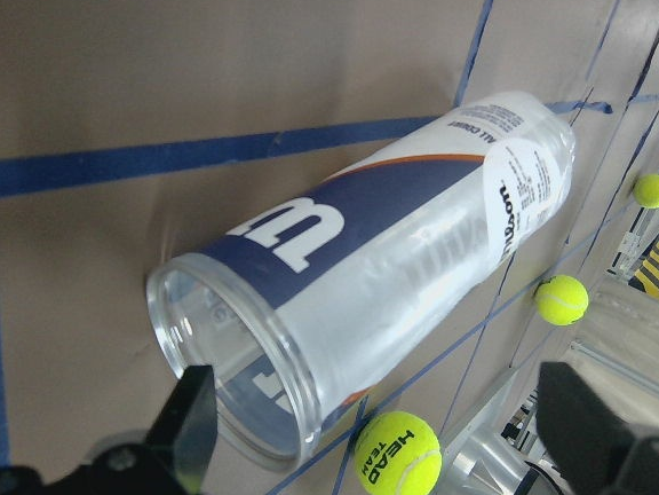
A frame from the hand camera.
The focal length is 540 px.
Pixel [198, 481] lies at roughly 12.6 centimeters from the camera.
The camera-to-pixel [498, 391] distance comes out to 80.4 centimeters.
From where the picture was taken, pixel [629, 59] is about 54.8 centimeters away.
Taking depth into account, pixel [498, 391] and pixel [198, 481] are 75.3 centimeters apart.
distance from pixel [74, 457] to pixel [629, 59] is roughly 60.3 centimeters
